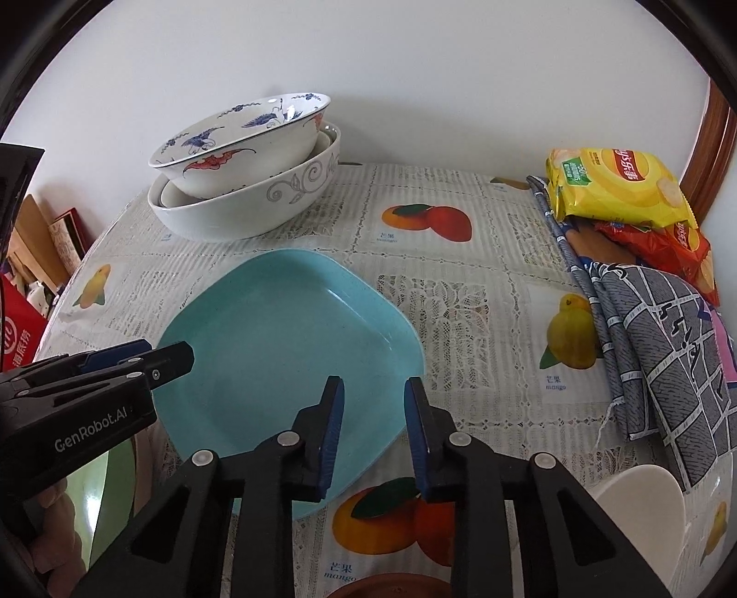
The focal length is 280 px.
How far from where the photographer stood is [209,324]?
167mm

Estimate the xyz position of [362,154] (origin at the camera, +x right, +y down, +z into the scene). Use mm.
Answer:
(-15, -205, 324)

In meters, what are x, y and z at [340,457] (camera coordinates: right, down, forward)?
(-0.017, 0.075, 0.134)

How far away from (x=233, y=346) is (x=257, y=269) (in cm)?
5.3

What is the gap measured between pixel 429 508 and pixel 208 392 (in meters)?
0.15

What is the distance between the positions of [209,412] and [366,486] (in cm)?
10.1

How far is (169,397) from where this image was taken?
0.13 m

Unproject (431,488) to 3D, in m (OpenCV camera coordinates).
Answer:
(0.015, 0.046, 0.063)

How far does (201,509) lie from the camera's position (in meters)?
0.04

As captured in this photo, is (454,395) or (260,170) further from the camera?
(260,170)

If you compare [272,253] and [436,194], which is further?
[436,194]

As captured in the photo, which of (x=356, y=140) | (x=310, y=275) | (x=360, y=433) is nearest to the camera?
(x=360, y=433)

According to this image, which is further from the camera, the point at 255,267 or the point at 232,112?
the point at 232,112

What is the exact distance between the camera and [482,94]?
24.4cm

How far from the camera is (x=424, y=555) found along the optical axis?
10.7 centimetres

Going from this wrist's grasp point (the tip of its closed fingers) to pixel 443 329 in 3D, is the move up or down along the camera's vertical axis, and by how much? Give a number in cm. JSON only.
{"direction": "up", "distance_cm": 2.7}

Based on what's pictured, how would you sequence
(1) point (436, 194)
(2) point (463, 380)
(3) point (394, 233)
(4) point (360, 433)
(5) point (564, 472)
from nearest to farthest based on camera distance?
(5) point (564, 472), (4) point (360, 433), (2) point (463, 380), (3) point (394, 233), (1) point (436, 194)

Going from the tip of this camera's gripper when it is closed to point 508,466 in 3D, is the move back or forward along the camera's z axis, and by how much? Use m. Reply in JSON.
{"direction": "back", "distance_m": 0.062}

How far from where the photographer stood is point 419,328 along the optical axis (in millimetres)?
184

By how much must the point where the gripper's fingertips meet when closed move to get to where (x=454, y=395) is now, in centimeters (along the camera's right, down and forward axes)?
(4.6, 1.1, 2.9)

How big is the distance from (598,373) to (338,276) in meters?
0.20

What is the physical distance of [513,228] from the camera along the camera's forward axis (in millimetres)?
249

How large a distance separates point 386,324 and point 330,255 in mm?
87

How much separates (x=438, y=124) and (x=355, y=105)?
0.337ft

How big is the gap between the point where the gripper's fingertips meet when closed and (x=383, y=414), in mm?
25

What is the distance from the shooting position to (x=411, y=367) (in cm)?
14.8

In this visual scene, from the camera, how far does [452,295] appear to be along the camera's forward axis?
0.20 meters
